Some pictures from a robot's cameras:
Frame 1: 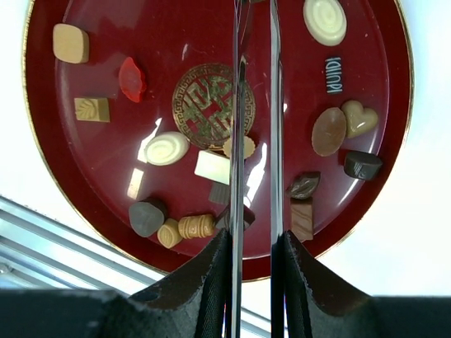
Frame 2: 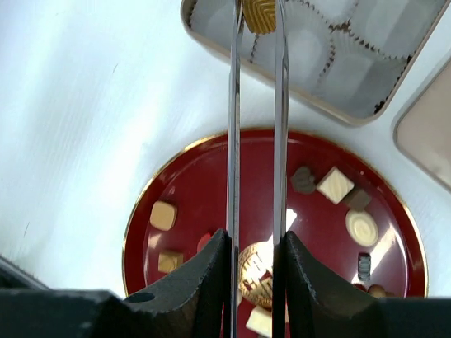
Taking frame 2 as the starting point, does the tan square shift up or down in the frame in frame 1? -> up
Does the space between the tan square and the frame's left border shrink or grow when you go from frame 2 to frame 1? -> shrink
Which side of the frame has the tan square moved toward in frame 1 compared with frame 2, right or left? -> left
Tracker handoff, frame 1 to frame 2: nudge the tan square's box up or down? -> down
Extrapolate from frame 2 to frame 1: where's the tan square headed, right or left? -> left
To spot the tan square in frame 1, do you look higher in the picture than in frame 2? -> yes
